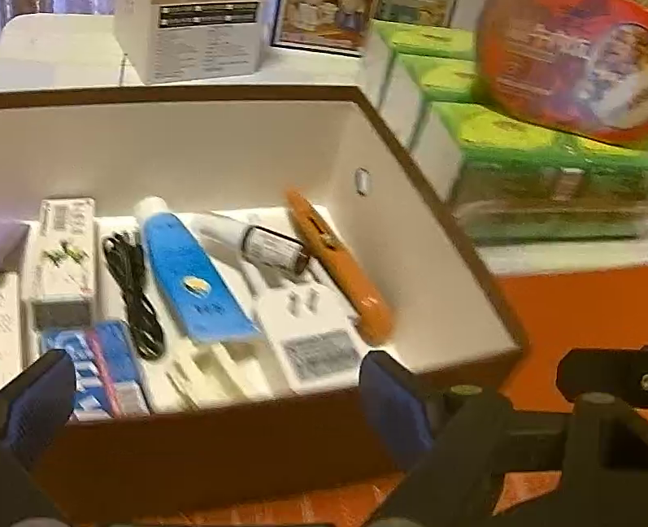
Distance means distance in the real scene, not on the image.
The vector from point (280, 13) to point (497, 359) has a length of 21.6 inches.
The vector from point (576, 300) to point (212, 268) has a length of 12.6 inches.
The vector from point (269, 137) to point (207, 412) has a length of 10.5 inches.
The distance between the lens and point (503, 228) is 20.4 inches.
